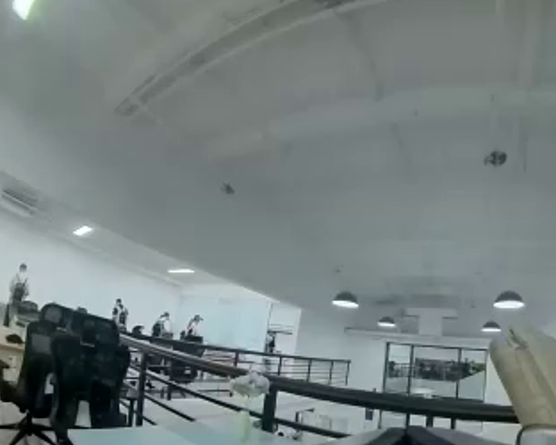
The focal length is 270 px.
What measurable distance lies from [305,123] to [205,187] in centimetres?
188.6

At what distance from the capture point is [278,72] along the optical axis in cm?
271.0

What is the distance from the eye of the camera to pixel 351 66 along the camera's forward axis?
7.847 ft

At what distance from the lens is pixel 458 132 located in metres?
2.42

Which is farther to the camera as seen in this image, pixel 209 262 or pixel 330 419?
pixel 330 419

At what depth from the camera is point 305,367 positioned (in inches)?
236.94

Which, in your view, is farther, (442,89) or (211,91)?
(211,91)

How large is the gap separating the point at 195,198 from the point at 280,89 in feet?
6.88

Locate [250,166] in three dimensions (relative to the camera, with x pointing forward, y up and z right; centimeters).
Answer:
(414.4, 79.5, -40.4)

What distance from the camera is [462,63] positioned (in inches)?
73.95

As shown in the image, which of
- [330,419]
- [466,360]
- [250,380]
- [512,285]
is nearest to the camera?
[250,380]

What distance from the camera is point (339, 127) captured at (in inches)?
120.26

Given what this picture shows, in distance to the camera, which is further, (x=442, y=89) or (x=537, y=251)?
(x=537, y=251)

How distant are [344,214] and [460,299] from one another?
4186mm

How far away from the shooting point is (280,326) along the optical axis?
6554 mm

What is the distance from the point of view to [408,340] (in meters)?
6.29

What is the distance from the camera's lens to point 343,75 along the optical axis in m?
2.50

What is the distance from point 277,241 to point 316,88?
3.04 metres

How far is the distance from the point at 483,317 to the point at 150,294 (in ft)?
30.88

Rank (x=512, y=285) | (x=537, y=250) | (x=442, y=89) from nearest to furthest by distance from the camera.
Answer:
(x=442, y=89) → (x=537, y=250) → (x=512, y=285)

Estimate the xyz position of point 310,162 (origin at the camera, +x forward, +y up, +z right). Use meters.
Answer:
(3.700, 0.795, 0.405)

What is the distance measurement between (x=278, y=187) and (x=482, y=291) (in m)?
4.96

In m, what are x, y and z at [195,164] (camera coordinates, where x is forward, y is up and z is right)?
(4.210, 0.832, -1.196)
